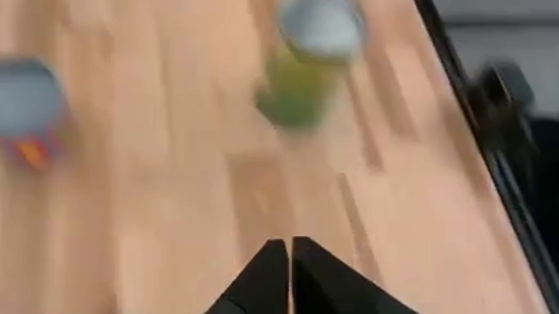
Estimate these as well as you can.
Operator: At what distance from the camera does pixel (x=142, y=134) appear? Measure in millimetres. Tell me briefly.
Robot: Pixel (x=142, y=134) is at a depth of 351mm.
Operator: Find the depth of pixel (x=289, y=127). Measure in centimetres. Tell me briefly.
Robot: Pixel (x=289, y=127) has a depth from the camera of 38cm.
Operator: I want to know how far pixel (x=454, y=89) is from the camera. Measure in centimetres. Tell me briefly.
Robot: Along the camera's viewing axis, pixel (x=454, y=89) is 44cm out.
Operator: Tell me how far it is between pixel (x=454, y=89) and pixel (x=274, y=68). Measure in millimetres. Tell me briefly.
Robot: A string stretched from pixel (x=454, y=89) to pixel (x=274, y=68) would measure 192mm.
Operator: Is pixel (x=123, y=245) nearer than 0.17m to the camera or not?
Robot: No.
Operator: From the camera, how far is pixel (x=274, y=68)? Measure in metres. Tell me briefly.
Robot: From where the picture was taken, pixel (x=274, y=68) is about 0.35m away.
